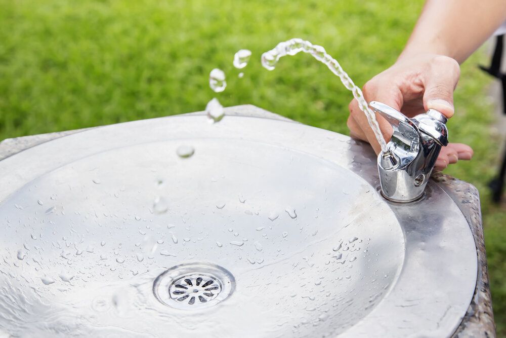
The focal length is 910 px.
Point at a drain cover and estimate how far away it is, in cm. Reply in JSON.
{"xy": [193, 285], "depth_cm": 81.0}
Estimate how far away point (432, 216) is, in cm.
78.5
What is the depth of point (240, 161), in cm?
89.4
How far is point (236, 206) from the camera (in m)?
0.875
